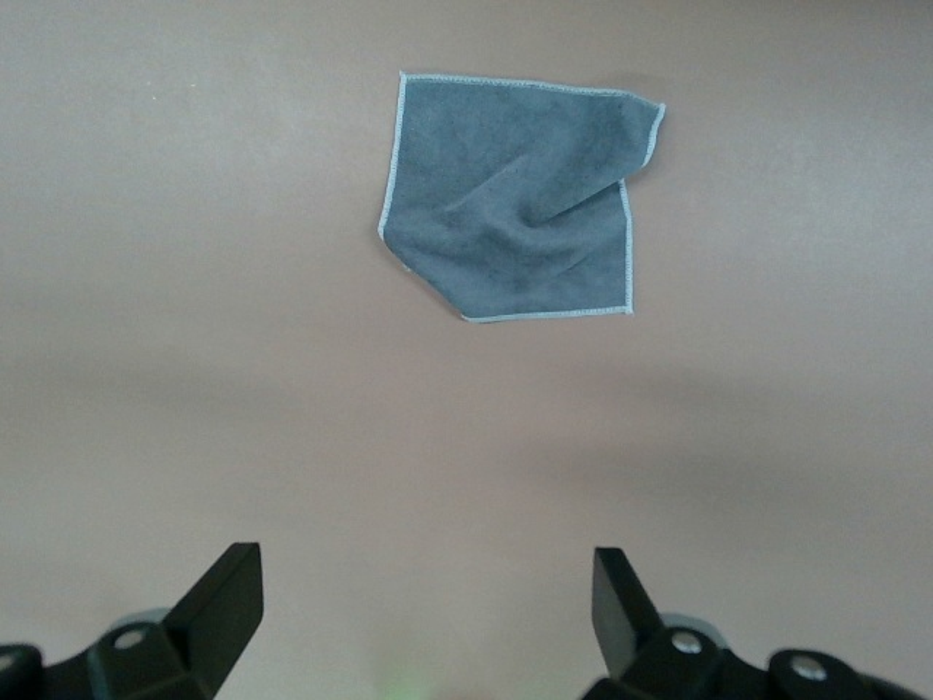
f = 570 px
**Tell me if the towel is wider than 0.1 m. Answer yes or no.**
yes

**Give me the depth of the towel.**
Its depth is about 0.525 m.

